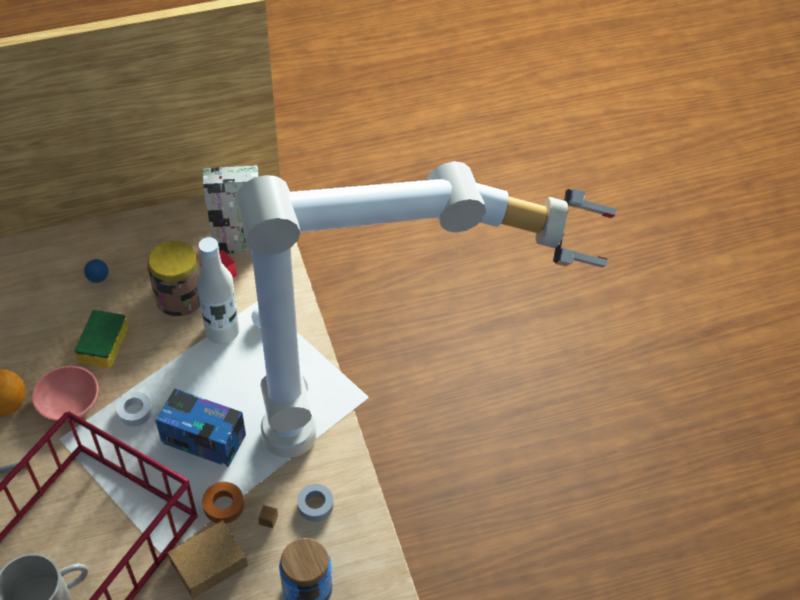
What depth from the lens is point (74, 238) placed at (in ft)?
6.969

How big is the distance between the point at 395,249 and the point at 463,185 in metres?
1.560

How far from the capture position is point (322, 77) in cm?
357.9

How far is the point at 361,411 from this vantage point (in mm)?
2831

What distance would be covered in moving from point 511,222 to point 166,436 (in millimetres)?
660

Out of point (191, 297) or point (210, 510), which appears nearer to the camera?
point (210, 510)

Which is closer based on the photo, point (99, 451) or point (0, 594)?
point (0, 594)

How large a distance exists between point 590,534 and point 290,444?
3.510ft

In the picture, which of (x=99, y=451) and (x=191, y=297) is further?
(x=191, y=297)

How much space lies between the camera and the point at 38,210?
2099 millimetres

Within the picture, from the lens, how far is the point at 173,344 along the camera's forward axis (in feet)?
6.505

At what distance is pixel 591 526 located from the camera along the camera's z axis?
2655mm

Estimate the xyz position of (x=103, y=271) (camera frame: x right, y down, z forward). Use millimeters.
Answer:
(-530, -51, 2037)

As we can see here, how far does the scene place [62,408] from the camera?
6.207 feet

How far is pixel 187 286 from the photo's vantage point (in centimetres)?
196.0

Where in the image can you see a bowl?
(65, 392)

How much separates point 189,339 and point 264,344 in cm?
38.3

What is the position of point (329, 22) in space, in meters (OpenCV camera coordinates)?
(-0.231, -0.911, 3.743)
